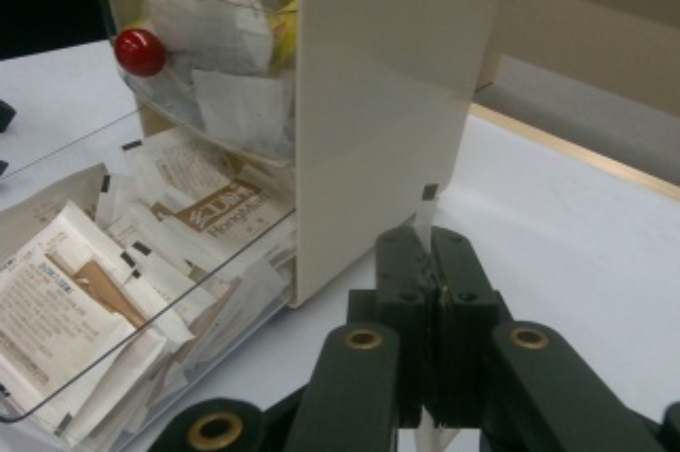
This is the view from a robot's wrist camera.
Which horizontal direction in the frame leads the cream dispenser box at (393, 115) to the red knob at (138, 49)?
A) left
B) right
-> A
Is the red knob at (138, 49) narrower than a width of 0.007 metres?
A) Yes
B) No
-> B
